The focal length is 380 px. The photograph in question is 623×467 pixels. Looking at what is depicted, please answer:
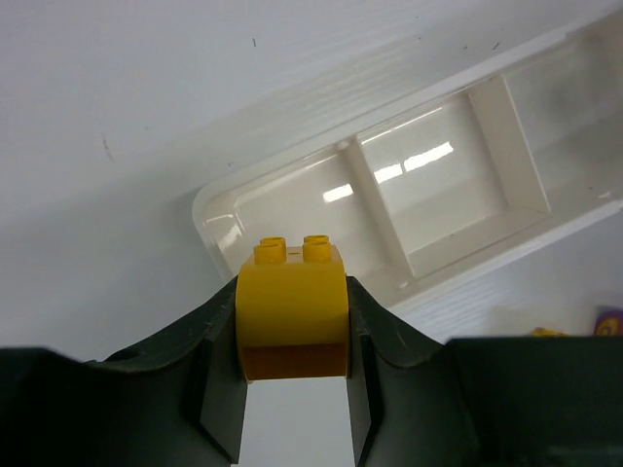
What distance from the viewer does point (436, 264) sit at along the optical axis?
8.59 inches

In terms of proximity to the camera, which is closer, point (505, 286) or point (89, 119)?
point (89, 119)

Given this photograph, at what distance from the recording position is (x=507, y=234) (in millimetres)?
215

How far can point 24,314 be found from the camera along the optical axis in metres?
0.232

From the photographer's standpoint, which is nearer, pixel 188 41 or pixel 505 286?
pixel 188 41

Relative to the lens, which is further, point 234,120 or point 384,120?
point 234,120

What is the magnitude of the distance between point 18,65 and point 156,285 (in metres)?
0.148

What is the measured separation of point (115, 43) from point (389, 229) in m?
0.196

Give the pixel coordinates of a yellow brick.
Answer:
(292, 297)

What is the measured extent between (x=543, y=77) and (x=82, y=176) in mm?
296

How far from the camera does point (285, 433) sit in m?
0.258

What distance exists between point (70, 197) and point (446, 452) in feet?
0.819

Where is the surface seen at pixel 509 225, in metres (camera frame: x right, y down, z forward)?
(0.115, -0.005, 0.225)

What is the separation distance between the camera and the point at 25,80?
21.7 centimetres

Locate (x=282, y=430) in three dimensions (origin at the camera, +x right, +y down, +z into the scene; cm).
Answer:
(-2.2, 13.4, 25.7)

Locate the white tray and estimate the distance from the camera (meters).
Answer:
(206,206), 0.179 meters

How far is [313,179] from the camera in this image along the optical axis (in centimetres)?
23.8

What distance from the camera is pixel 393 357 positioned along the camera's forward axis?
6.7 cm

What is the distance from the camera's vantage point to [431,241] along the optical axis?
24.9 cm
